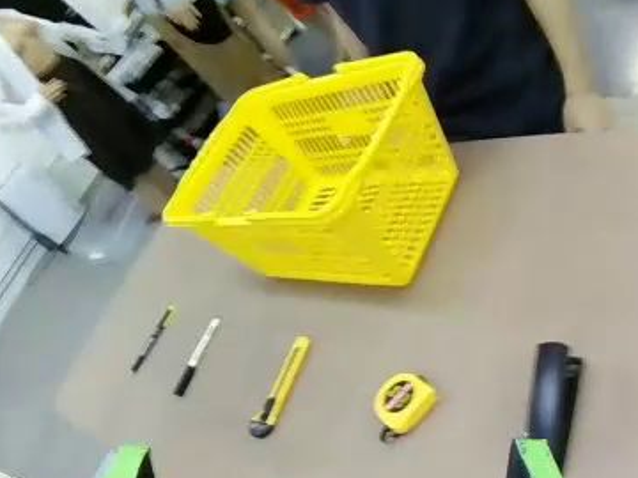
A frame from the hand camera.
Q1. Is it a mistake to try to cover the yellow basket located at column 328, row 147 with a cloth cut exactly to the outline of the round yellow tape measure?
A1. yes

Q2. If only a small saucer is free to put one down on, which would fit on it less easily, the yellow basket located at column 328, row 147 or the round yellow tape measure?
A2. the yellow basket

